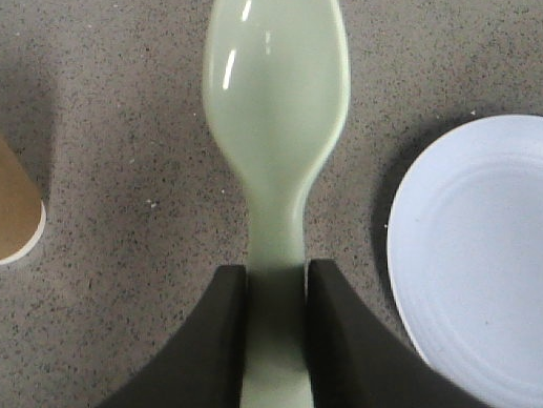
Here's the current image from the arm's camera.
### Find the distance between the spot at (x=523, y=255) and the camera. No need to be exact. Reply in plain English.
The depth of the spot at (x=523, y=255) is 369mm.

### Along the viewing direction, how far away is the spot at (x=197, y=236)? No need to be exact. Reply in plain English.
The spot at (x=197, y=236) is at a depth of 362mm.

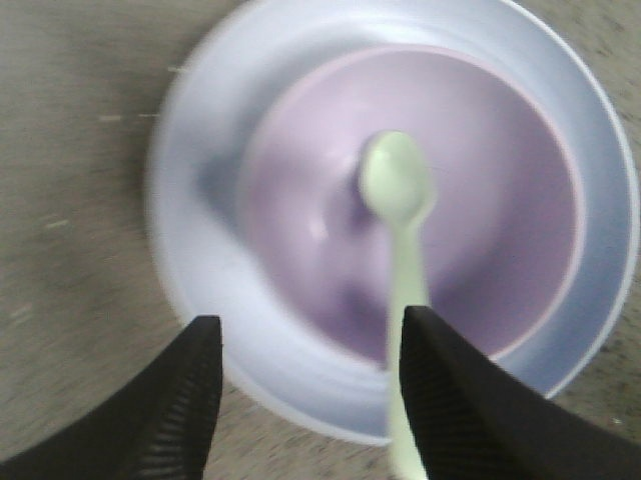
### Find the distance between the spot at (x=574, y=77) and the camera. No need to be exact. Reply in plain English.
The depth of the spot at (x=574, y=77) is 235mm.

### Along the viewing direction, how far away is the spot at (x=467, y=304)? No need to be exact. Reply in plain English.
The spot at (x=467, y=304) is at a depth of 224mm.

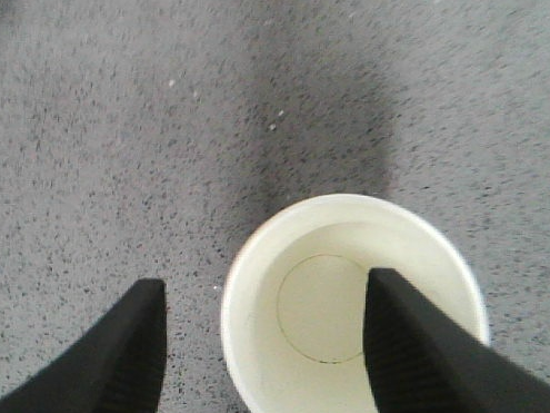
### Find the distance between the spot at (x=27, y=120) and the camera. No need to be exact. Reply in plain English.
The depth of the spot at (x=27, y=120) is 355mm.

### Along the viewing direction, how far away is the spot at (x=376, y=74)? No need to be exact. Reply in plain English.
The spot at (x=376, y=74) is at a depth of 342mm.

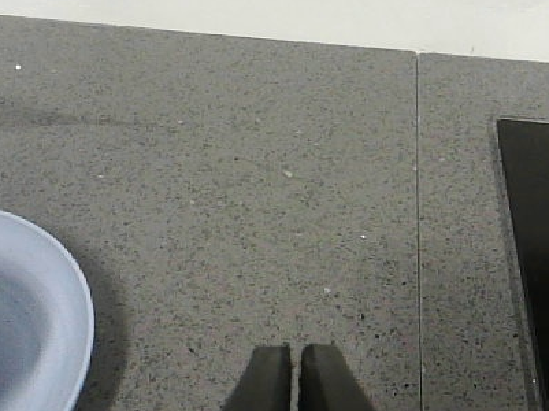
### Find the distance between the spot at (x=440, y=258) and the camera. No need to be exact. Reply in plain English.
The depth of the spot at (x=440, y=258) is 414mm.

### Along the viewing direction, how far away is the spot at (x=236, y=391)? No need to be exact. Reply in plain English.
The spot at (x=236, y=391) is at a depth of 97mm.

